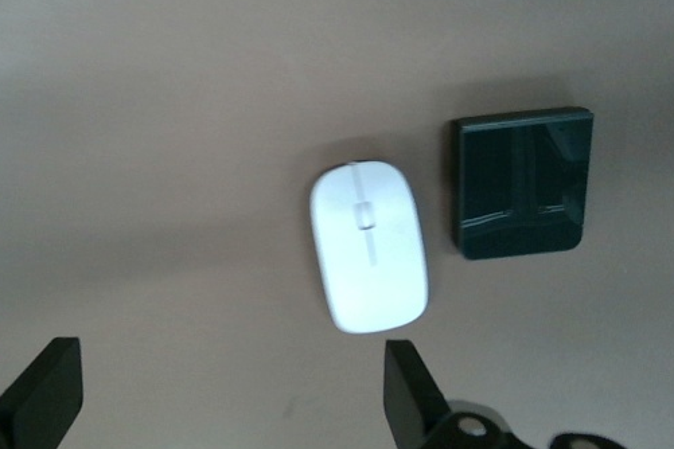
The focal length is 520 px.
| the white mouse span across | 2.3 in |
| depth reading for the white mouse | 11.4 in |
